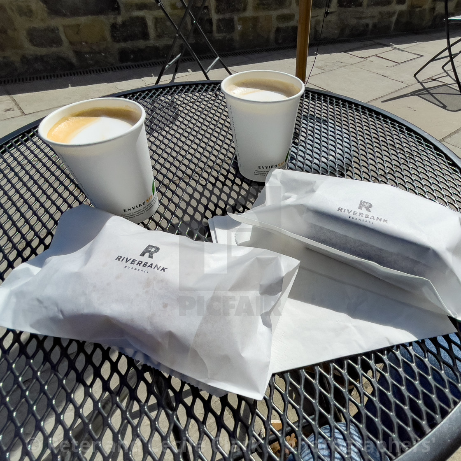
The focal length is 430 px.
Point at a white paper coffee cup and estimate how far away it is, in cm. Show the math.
Pixel: (110, 162)
Edge pixels: (68, 105), (150, 215)
Span in the image = √((150 - 68)² + (215 - 105)²) = 137 px
Real span ≈ 11.1 cm
Distance = focal length × real span / span in the image = 430 × 11.1 / 137 = 34.8 cm
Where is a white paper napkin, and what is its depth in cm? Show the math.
Pixel: (335, 286)
Edge pixels: (217, 216), (414, 340)
Span in the image = √((414 - 217)² + (340 - 216)²) = 233 px
Real span ≈ 16.9 cm
Distance = focal length × real span / span in the image = 430 × 16.9 / 233 = 31.2 cm
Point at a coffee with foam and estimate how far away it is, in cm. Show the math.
Pixel: (93, 125)
Edge pixels: (47, 134), (139, 115)
Span in the image = √((139 - 47)² + (134 - 115)²) = 94 px
Real span ≈ 7.8 cm
Distance = focal length × real span / span in the image = 430 × 7.8 / 94 = 35.7 cm
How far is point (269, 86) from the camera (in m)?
0.408
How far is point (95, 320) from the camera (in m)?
0.283
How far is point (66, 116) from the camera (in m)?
0.364
